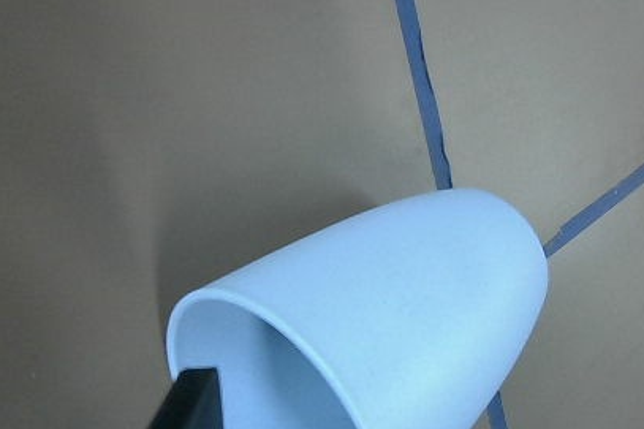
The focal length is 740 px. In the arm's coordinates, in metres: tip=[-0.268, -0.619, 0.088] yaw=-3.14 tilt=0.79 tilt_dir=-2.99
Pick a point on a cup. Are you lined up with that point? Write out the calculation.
Cup: at (361, 345)
Going straight down, the gripper lands at: (390, 362)
Error right in the picture ≈ -0.006 m
Error up in the picture ≈ 0.005 m
Picture right, in the arm's axes = (cos(yaw), sin(yaw)) = (cos(-3.14), sin(-3.14)) = (-1.000, -0.002)
Picture up, in the arm's axes = (-sin(yaw), cos(yaw)) = (0.002, -1.000)
Move = error right × picture right + error up × picture up = -0.006 × (-1.000, -0.002) + 0.005 × (0.002, -1.000) = (0.006, -0.005) m
Goal = tip + move = (-0.268, -0.619) + (0.006, -0.005) = (-0.262, -0.624) m
Distance to move = √(0.006² + (-0.005)²) = 0.008 m
Lined up (within 0.02 m)? 0.008 < 0.02, so yes
